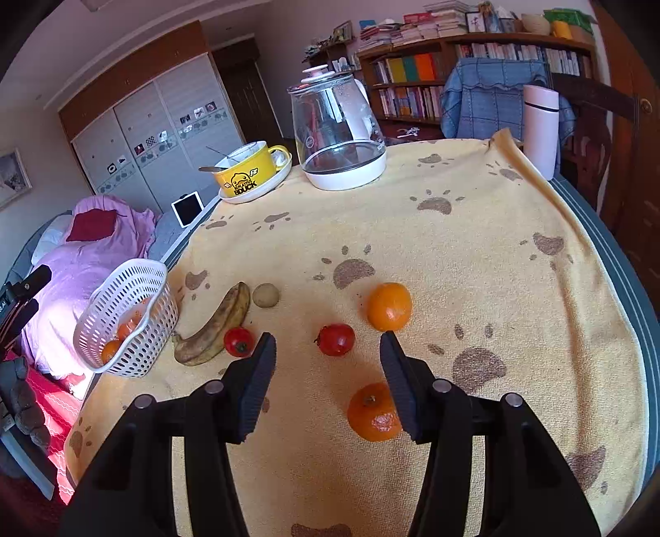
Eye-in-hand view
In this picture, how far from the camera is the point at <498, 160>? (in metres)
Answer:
0.34 m.
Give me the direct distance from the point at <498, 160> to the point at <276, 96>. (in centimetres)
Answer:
485 cm.
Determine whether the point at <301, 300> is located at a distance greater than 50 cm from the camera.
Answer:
No.
